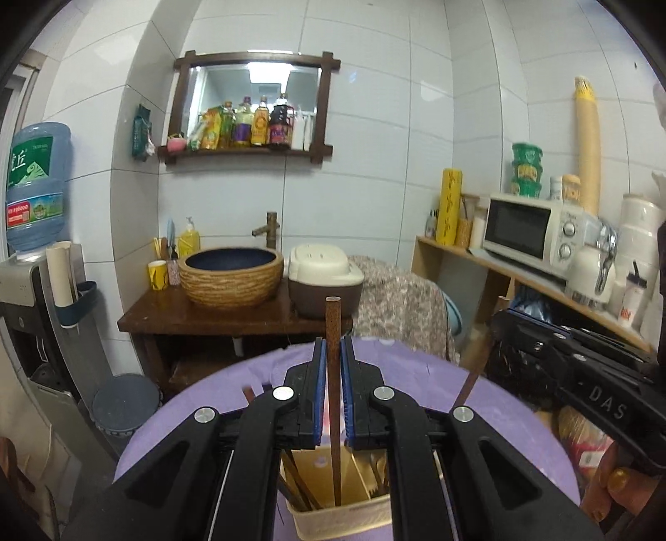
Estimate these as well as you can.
1. What depth does the camera see the spot at pixel column 300, row 346 at? In centimetres, please. No need to be exact. Number only.
57
2. How far into the scene is the spot at pixel column 127, row 326, counting from the camera? In centimetres, please. No need to be exact. Number only.
61
3. Please compute the straight-line distance between the spot at pixel column 228, row 112 and the spot at pixel column 127, row 326. In centimetres, please. No need to be exact. Number only.
89
4. Which one is more distant from the lens: the spot at pixel column 123, row 234 or the spot at pixel column 368, row 399?
spot at pixel column 123, row 234
5. Depth reading at the spot at pixel column 304, row 179? In centimetres, please. No need to be exact. Number only.
107
6. How far from the camera would you say the spot at pixel column 228, row 112 is? In centimetres, please. No need to be exact. Number only.
82
7. What's the z-distance of the spot at pixel column 416, row 167 from the camera? In centimetres, please. No need to be exact. Number only.
118
